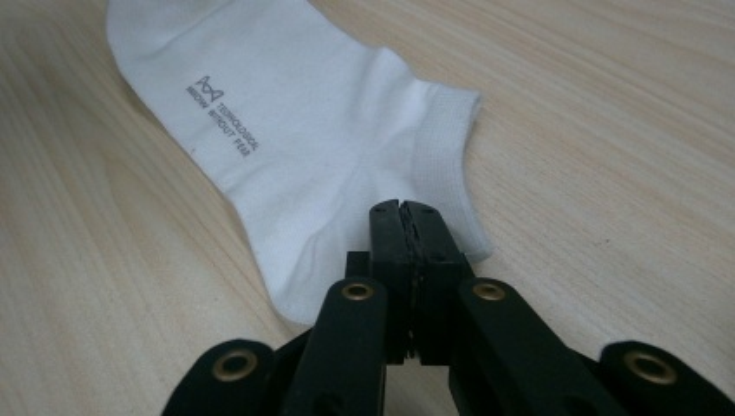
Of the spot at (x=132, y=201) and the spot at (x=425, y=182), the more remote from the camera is the spot at (x=132, y=201).
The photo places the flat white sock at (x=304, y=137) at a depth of 4.8 inches.
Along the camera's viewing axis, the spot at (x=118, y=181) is 5.4 inches out.
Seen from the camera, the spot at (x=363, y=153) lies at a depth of 4.5 inches.
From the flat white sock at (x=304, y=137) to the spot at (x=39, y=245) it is 3.9 inches.
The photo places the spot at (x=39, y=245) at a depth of 5.1 inches.
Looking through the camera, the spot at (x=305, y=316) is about 3.6 inches away.
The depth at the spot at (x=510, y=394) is 2.0 inches.
